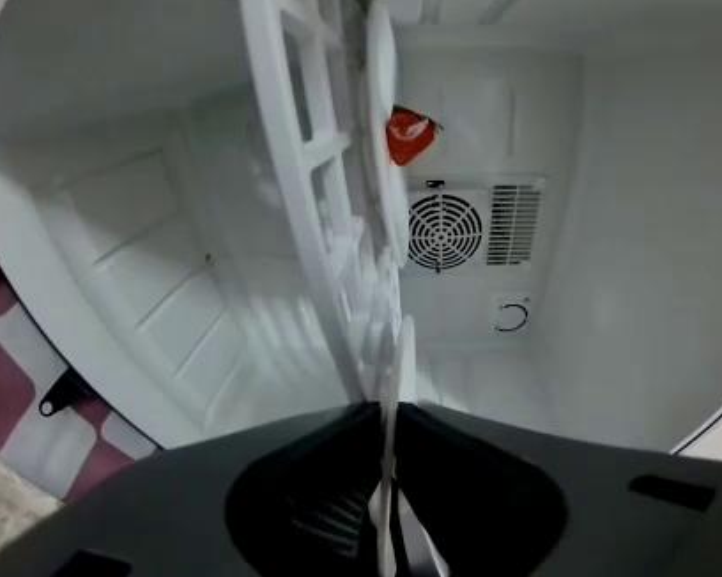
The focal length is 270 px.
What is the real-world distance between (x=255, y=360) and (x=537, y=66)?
43.9 centimetres

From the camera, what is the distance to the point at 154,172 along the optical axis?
0.673 ft

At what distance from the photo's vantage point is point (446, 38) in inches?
5.63

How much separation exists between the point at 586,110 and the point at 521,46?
0.242ft

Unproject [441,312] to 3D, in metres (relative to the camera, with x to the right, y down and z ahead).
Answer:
(0.095, 0.029, 0.307)

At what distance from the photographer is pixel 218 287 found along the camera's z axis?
0.951 ft

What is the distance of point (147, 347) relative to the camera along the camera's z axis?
0.655ft

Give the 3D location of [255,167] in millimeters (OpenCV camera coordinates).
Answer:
(-105, -118, 243)

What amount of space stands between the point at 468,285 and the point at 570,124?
18.7 centimetres

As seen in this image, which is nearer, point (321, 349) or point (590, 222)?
point (590, 222)

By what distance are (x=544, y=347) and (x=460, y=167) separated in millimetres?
227

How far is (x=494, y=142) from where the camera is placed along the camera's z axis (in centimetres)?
18.8

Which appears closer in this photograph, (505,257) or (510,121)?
(510,121)

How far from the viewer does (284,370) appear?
0.36m

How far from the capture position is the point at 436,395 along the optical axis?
11.38 inches

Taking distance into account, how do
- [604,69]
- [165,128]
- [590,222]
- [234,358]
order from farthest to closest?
[234,358] > [165,128] > [590,222] > [604,69]

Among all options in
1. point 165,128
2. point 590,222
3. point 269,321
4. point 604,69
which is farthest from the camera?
point 269,321

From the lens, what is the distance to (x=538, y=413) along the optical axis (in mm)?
238

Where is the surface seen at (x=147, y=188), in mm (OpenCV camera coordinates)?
(-192, -86, 199)

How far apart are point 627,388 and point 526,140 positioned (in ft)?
0.70

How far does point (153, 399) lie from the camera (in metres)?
0.20

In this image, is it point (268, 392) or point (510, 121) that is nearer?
point (510, 121)

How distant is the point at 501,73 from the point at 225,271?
1.112ft
